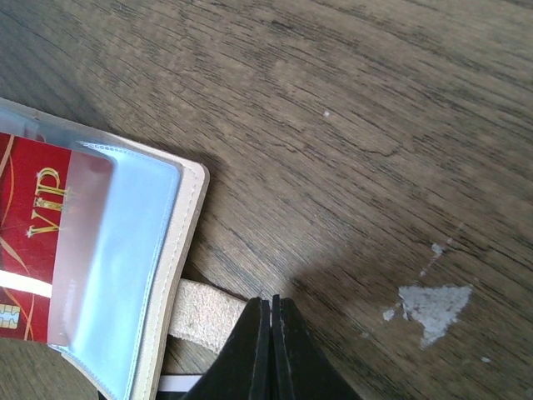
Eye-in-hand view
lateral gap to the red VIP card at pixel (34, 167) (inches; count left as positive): 3.4
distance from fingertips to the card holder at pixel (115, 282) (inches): 2.6
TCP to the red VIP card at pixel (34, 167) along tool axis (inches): 1.5
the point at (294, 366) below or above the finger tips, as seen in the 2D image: below
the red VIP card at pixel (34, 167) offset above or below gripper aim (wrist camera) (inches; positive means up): 1.3
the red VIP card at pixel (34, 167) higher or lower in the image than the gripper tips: higher
